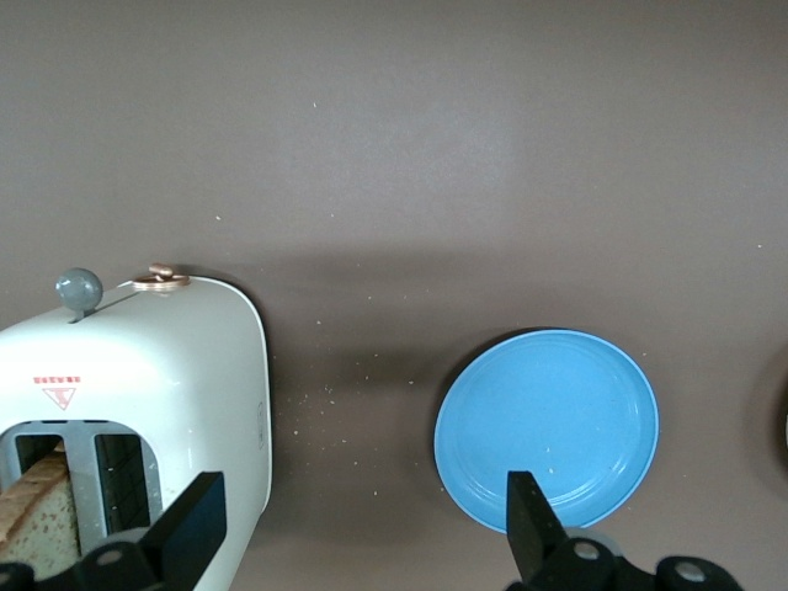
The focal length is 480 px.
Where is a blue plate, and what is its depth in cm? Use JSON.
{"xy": [557, 405], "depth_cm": 43.1}
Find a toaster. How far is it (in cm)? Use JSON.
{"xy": [140, 376], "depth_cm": 25.2}
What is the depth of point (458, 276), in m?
0.409
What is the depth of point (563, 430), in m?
0.435
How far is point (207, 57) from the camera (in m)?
0.367
